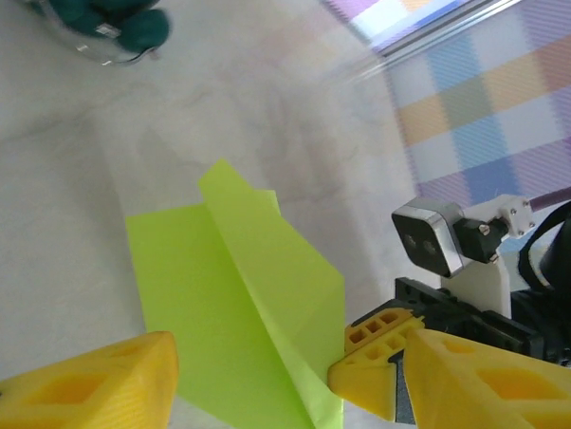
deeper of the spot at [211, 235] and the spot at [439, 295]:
spot at [439, 295]
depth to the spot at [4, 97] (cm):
17.9
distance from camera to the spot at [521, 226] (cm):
20.5
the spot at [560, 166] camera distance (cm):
65.0
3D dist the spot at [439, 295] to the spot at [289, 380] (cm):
11.1
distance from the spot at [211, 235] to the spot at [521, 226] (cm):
17.3
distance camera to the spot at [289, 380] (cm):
21.4
